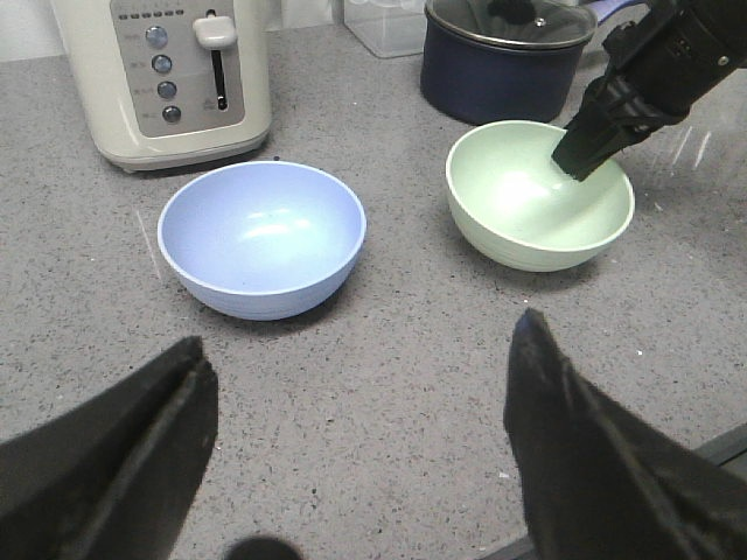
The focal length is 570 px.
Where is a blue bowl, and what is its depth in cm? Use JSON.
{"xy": [260, 238], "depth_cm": 42.9}
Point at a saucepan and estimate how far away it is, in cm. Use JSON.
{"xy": [498, 57], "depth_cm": 53.2}
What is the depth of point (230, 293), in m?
0.329
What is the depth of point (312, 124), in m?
0.572
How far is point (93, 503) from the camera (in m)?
0.066
